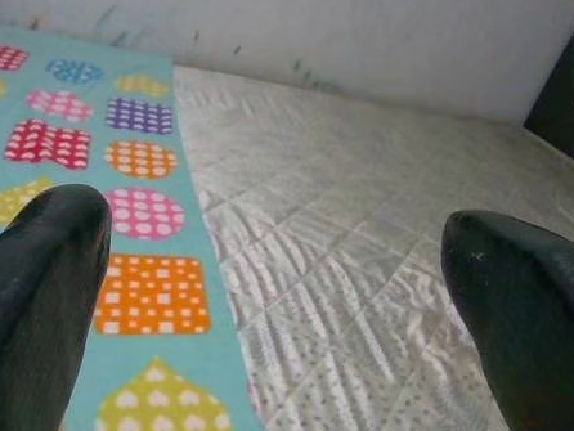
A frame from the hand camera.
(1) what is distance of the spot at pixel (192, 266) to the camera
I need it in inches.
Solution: 27.3
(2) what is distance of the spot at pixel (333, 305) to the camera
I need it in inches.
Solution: 28.2
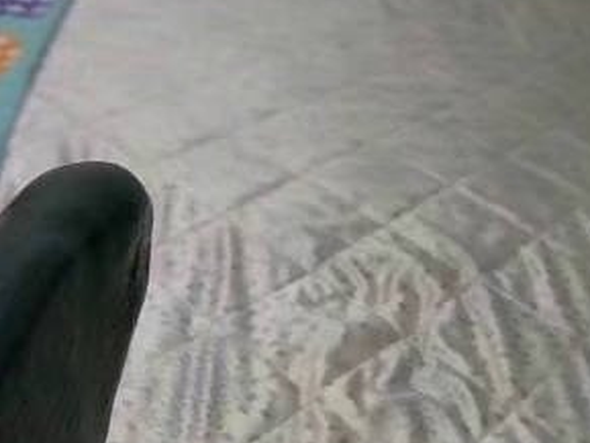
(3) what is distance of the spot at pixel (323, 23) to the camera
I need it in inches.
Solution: 40.1
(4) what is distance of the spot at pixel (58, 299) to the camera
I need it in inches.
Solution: 3.0
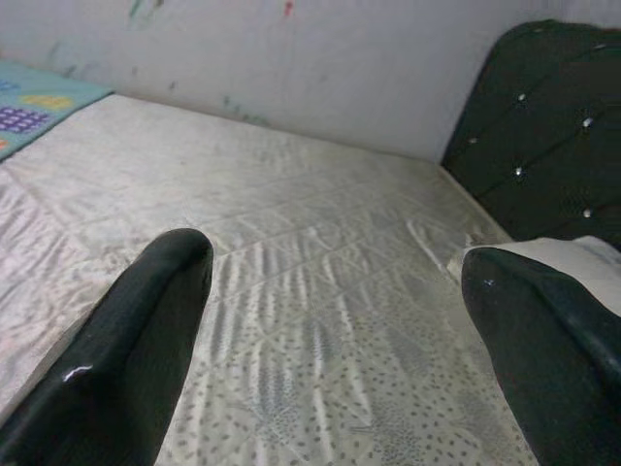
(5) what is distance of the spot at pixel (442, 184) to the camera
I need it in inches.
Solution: 53.0
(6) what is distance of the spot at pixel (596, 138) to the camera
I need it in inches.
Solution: 35.7
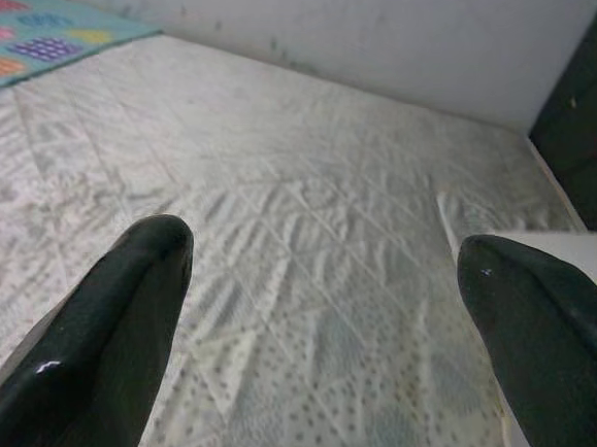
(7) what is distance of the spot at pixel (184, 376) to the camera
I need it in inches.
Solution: 17.0
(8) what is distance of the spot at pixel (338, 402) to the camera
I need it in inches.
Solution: 17.6
